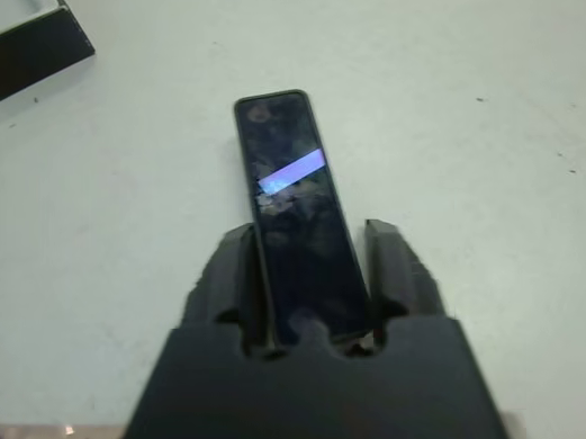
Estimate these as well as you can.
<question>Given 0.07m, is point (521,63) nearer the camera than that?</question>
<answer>No.</answer>
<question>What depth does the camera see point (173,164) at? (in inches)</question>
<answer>5.5in.</answer>
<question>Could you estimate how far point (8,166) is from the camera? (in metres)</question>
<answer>0.142m.</answer>
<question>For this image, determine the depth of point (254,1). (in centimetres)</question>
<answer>18.5cm.</answer>
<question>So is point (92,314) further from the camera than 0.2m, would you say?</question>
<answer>No.</answer>
